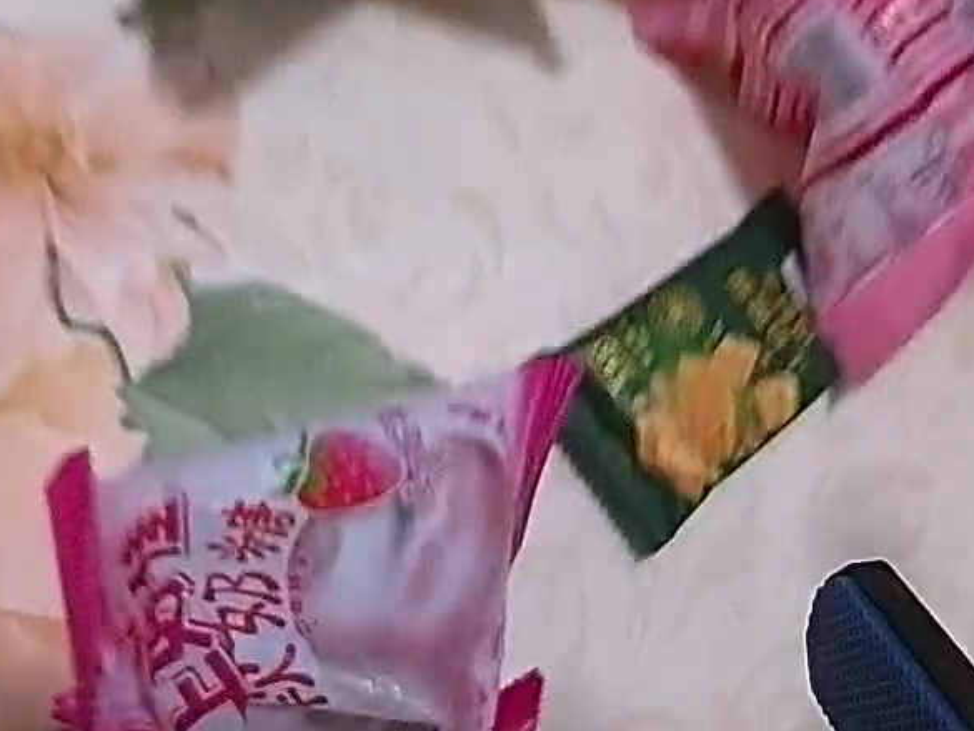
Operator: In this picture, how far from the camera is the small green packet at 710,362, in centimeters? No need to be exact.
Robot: approximately 24 cm
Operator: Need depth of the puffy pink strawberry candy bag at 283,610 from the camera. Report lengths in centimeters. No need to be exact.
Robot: approximately 16 cm
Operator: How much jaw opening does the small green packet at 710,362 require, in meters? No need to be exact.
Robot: approximately 0.05 m
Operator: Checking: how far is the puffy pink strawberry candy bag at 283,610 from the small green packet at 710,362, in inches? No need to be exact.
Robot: approximately 5 in
